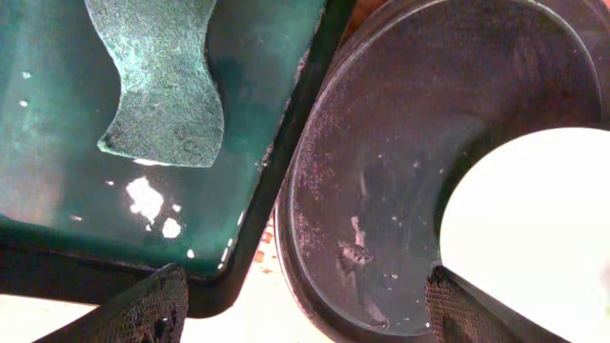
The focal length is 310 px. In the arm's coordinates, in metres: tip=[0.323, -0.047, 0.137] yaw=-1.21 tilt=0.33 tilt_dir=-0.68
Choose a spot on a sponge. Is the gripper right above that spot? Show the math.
Sponge: at (163, 86)
Spot straight below the gripper: (249, 163)
Gap right in the image: about -0.051 m
Gap up in the image: about 0.055 m
Image right, in the arm's axes = (cos(yaw), sin(yaw)) = (cos(-1.21), sin(-1.21)) = (0.353, -0.936)
Image up, in the arm's axes = (-sin(yaw), cos(yaw)) = (0.936, 0.353)
Move = gap right * image right + gap up * image up = -0.051 * (0.353, -0.936) + 0.055 * (0.936, 0.353) = (0.033, 0.067) m
New position = tip + move = (0.323, -0.047) + (0.033, 0.067) = (0.356, 0.020) m
Distance to move = sqrt(0.033^2 + 0.067^2) = 0.075 m
Lined up (within 0.02 m)? 0.075 >= 0.02, so no
